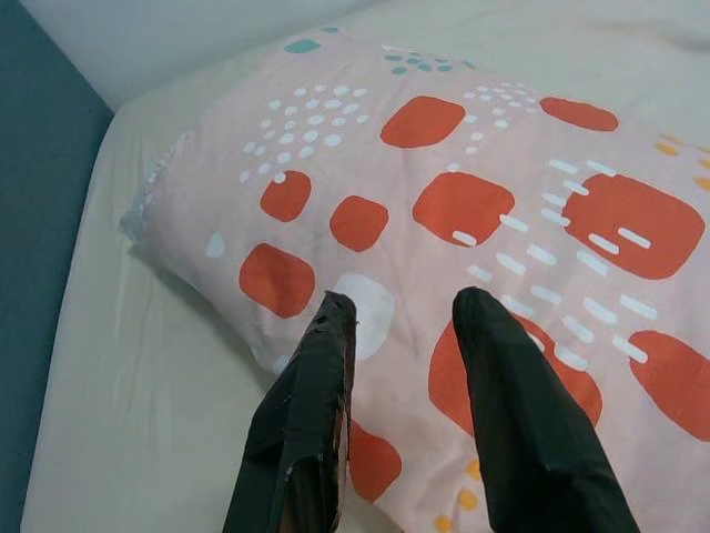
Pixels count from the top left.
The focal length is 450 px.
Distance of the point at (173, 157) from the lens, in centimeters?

45.9 centimeters

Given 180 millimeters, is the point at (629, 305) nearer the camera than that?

no

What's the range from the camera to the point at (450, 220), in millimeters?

286 millimeters

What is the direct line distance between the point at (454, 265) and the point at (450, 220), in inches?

1.3 inches

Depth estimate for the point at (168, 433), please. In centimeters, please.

46.0 centimeters

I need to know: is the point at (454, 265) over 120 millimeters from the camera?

yes

